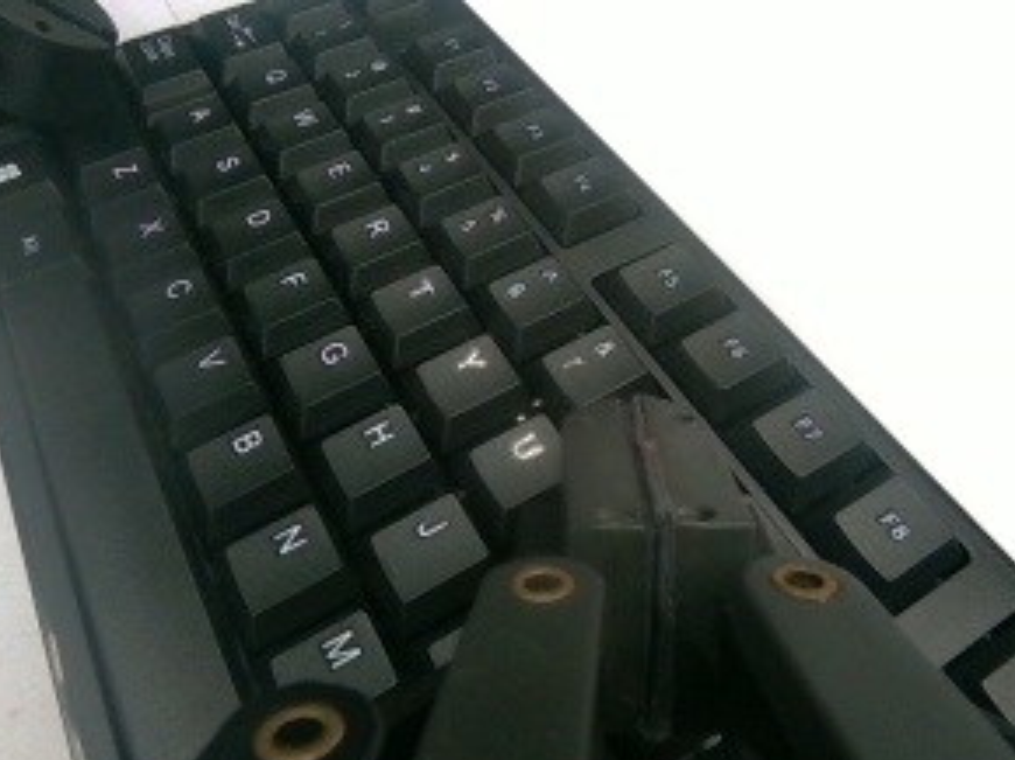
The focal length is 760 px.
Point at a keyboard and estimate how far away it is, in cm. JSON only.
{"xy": [316, 274], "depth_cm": 14.0}
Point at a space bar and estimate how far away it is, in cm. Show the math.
Position in the image: (166, 677)
Endpoints: (71, 557), (172, 529)
Span in the image = √((172 - 71)² + (557 - 529)²) = 105 px
Actual span ≈ 1.5 cm
Depth = focal length × actual span / span in the image = 760 × 1.5 / 105 = 10.9 cm
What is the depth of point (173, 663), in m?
0.104
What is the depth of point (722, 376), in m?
0.126
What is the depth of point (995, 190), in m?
0.186
